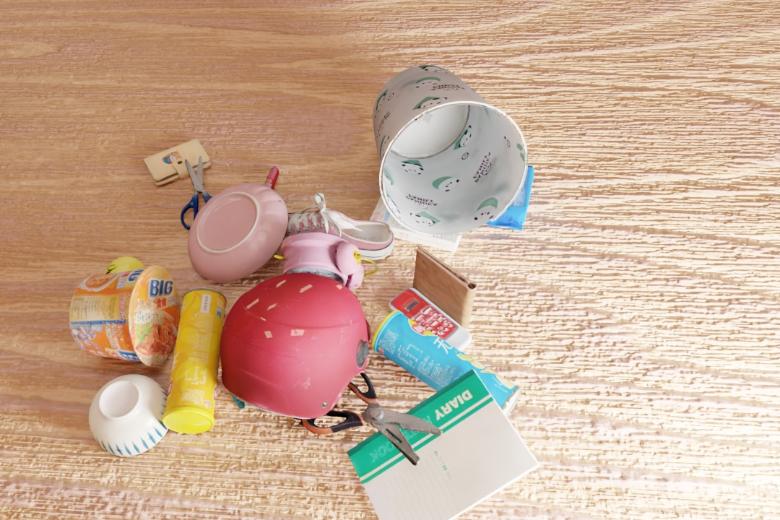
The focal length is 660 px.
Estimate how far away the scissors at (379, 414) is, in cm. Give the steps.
Edges: (300, 420), (441, 433)
True span across the line of sight ≈ 19.4 cm
Span in pixels = √((441 - 300)² + (433 - 420)²) = 142 px
Depth = focal length × true span / span in pixels = 660 × 19.4 / 142 = 90.2 cm
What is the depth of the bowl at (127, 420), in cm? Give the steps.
Edges: (127, 374), (127, 456)
True span across the line of sight ≈ 11.6 cm
Span in pixels = 456 - 374 = 82 px
Depth = focal length × true span / span in pixels = 660 × 11.6 / 82 = 93.4 cm
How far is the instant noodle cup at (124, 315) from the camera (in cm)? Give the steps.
Edges: (69, 315), (179, 315)
True span across the line of sight ≈ 16.7 cm
Span in pixels = 179 - 69 = 110 px
Depth = focal length × true span / span in pixels = 660 × 16.7 / 110 = 100.2 cm
